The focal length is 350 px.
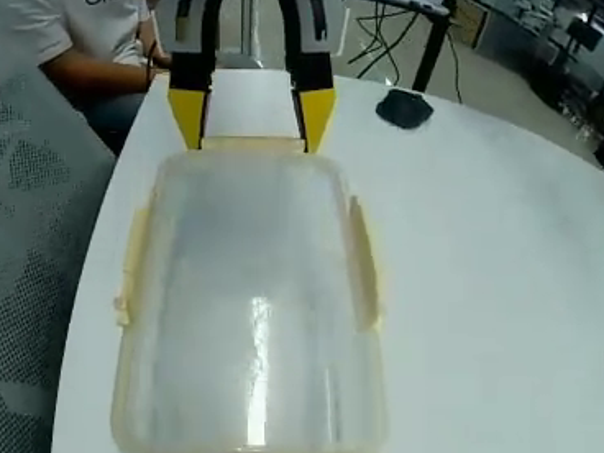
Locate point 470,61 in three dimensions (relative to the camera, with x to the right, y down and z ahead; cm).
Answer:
(184.1, -186.2, 312.1)

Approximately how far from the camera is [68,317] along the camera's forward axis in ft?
0.809

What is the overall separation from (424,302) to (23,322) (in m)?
0.335

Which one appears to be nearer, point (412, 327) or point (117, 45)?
point (412, 327)

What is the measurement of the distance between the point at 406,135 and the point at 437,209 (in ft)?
0.432

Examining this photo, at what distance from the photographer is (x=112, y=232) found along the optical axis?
0.273m

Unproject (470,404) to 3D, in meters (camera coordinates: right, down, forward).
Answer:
(0.142, 0.131, 0.227)

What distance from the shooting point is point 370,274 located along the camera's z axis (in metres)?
0.142

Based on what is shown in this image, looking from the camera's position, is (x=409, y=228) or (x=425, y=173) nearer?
(x=409, y=228)

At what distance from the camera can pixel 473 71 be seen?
2891mm

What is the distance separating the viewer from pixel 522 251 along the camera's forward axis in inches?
13.82

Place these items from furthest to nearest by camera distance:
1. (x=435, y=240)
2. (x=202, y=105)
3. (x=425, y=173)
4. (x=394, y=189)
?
(x=425, y=173)
(x=394, y=189)
(x=435, y=240)
(x=202, y=105)

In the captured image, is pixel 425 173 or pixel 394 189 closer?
pixel 394 189

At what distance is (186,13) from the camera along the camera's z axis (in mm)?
158

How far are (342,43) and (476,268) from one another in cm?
24.7

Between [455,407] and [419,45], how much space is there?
3549 millimetres

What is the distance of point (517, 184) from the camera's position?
0.441m

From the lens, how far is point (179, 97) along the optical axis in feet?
0.597

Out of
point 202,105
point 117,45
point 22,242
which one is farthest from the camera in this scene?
point 117,45

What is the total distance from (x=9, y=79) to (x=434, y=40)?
2.678 ft

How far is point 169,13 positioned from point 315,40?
0.079 meters

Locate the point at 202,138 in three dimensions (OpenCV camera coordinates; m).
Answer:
(-0.055, -0.053, 0.192)

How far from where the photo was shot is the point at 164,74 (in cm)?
47.4
